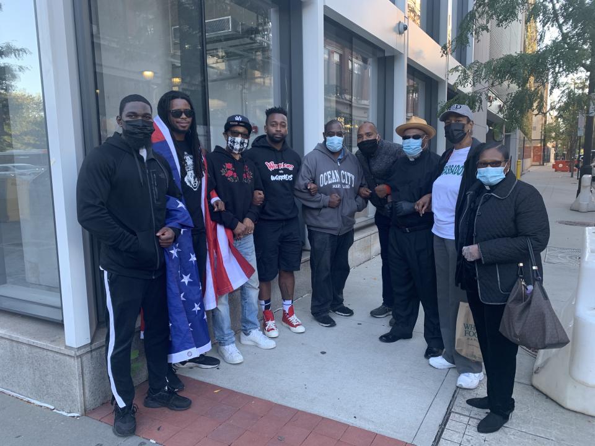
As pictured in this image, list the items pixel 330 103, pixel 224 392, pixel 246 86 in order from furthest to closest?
pixel 330 103
pixel 246 86
pixel 224 392

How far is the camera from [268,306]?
4.62 m

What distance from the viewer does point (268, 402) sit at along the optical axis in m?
3.36

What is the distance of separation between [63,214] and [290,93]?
3776 millimetres

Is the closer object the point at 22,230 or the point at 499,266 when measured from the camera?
the point at 499,266

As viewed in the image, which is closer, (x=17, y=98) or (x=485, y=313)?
(x=485, y=313)

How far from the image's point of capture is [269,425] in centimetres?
308

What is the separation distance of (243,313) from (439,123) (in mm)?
10262

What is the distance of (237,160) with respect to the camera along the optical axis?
4035 mm

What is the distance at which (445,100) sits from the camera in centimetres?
1252

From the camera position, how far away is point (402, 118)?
9047 millimetres

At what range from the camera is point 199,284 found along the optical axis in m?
3.46

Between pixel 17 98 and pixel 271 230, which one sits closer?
pixel 17 98

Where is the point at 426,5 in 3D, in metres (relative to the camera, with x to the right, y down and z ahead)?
(3.28, -5.54, 11.84)

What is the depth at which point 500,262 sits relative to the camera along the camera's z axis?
2787 mm

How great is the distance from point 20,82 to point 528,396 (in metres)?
4.51

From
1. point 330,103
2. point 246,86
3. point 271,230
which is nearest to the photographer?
point 271,230

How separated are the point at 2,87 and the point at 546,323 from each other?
4.24 m

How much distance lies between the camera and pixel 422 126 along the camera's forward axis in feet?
13.1

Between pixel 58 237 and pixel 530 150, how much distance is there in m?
67.4

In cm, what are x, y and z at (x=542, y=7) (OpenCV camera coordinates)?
(450, -398, 855)

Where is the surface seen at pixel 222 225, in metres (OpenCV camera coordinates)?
(-0.63, 0.02, 3.91)

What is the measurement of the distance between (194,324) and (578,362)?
264cm
